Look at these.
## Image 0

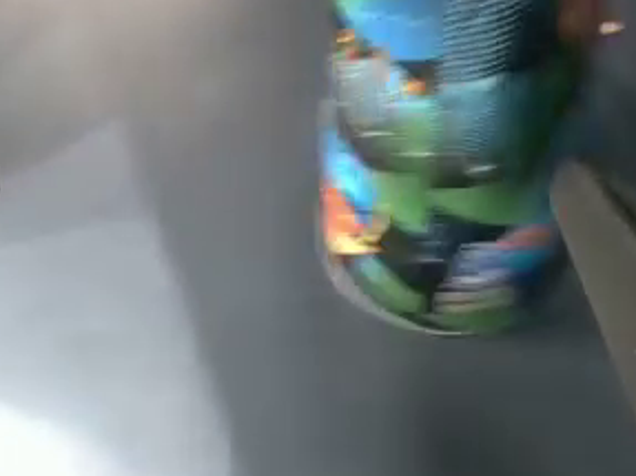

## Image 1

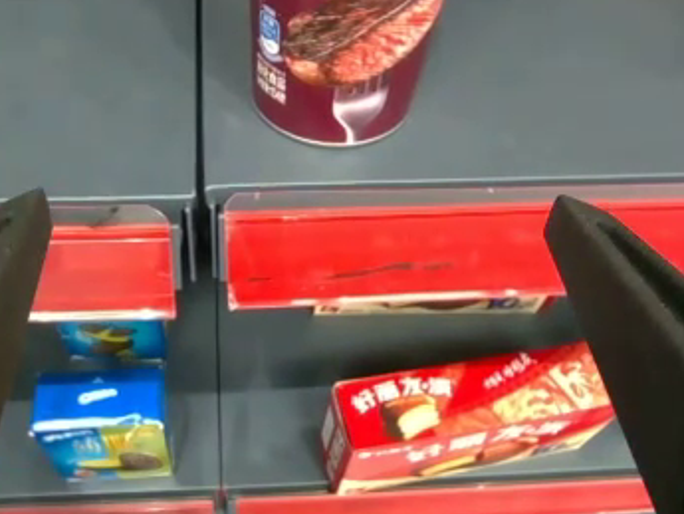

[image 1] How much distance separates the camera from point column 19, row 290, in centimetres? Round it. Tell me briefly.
That's 10 centimeters.

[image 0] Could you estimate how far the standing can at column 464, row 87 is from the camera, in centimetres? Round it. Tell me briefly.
Roughly 13 centimeters from the viewpoint.

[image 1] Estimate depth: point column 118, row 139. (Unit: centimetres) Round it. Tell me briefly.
About 24 centimeters from the camera.

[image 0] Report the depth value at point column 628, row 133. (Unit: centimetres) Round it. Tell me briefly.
That's 22 centimeters.

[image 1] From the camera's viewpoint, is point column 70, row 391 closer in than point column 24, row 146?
no

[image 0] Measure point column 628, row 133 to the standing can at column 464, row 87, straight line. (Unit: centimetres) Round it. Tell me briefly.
Around 12 centimeters, point to point.

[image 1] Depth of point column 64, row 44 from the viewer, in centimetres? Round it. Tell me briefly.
Somewhere near 27 centimeters.

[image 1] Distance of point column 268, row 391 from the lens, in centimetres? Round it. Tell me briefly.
58 centimeters from the camera.

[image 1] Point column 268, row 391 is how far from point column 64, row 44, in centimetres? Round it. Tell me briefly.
Just about 38 centimeters.

